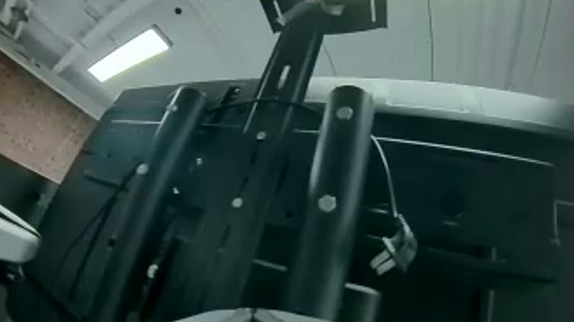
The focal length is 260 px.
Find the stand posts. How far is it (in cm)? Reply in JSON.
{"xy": [329, 188], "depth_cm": 21.2}
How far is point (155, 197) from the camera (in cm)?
28.8
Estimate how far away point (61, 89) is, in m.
2.851
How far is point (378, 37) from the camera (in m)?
1.484
